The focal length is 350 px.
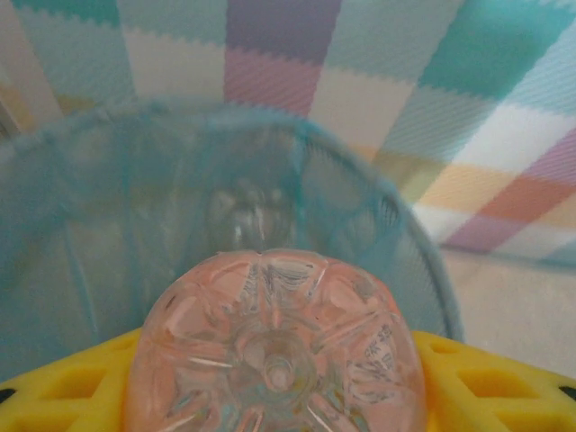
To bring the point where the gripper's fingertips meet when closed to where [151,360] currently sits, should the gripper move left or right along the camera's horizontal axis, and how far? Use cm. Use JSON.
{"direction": "left", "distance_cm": 2.5}

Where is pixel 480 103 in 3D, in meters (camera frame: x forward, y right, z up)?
(0.335, 0.189, 0.108)

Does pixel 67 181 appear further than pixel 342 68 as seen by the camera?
No

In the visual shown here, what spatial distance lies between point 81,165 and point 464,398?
223 mm

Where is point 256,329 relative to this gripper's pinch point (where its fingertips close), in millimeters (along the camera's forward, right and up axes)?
(-24, -6, 13)

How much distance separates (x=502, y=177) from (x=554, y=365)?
275 millimetres

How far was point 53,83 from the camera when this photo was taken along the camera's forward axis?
1.146 feet

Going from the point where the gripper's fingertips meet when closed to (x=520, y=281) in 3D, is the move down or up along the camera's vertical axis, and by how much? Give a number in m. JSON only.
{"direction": "down", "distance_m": 0.063}

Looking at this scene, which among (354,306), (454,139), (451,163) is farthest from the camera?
(451,163)

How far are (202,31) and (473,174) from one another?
0.34 m

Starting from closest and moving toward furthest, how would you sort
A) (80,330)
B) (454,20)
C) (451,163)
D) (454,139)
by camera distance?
(80,330)
(454,20)
(454,139)
(451,163)

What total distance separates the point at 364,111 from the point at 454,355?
0.31 meters

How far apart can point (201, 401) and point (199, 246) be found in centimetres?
21.3

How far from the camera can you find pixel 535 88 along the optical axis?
318mm

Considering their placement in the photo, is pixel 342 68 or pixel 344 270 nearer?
pixel 344 270

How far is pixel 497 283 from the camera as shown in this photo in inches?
20.82

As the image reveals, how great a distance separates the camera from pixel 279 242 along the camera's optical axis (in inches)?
10.35

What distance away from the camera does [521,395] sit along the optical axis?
2.56 inches

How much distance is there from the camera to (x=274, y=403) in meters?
0.06

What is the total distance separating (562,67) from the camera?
29.9 cm

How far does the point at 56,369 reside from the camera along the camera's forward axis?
0.229 feet

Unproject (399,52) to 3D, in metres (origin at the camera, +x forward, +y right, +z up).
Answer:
(0.298, 0.099, 0.140)

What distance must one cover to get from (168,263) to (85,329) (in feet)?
0.24

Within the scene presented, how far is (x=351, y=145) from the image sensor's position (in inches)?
15.56

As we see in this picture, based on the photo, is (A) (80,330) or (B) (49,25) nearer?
(A) (80,330)

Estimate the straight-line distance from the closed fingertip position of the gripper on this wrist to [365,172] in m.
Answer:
0.15

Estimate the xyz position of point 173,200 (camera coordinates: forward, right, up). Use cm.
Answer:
(25.3, -7.8, 1.2)
